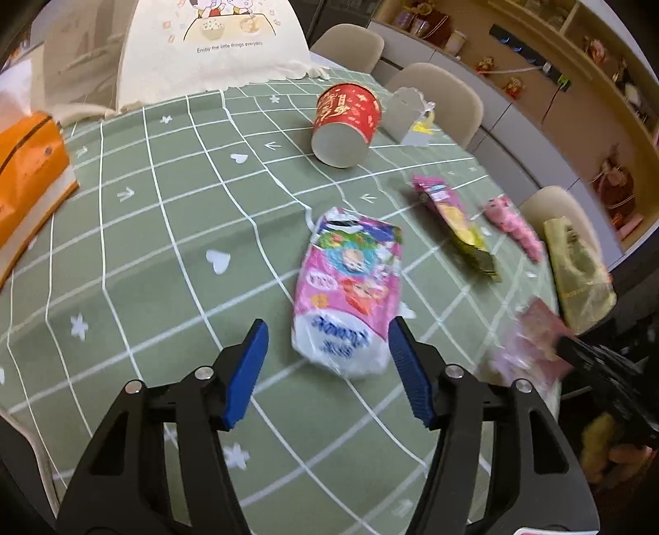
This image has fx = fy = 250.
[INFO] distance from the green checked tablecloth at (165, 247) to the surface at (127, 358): 70 millimeters
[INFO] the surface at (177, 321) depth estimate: 117 millimeters
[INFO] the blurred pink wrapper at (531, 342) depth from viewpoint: 146 millimeters
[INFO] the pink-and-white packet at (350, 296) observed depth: 147 millimeters
